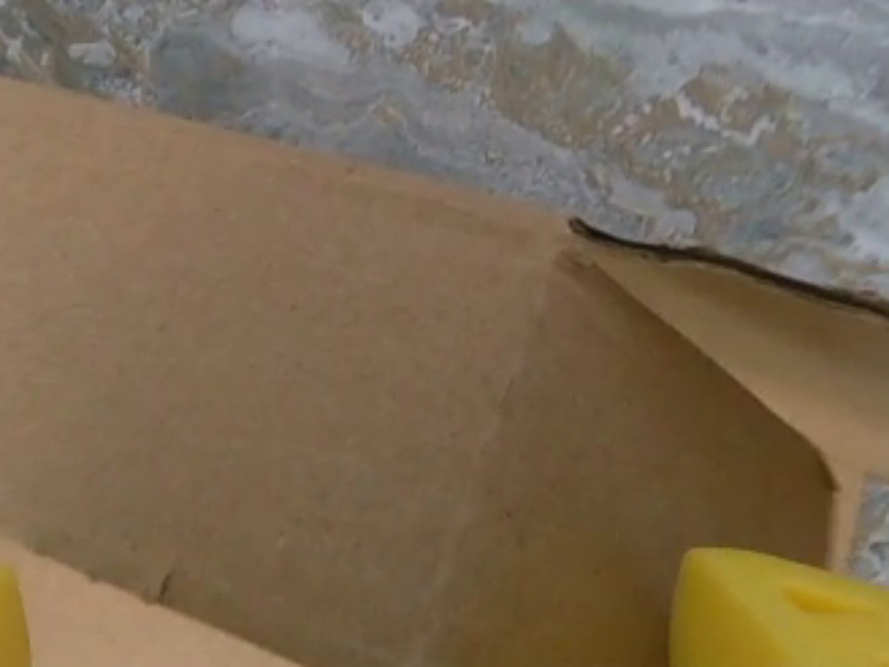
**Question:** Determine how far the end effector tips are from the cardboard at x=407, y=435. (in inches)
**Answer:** 0.7 in.

